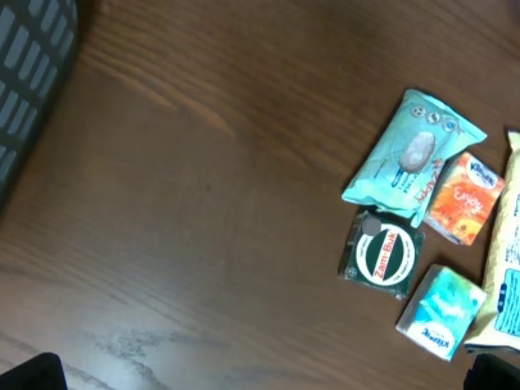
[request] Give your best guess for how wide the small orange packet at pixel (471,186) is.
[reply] roughly 5.3 cm
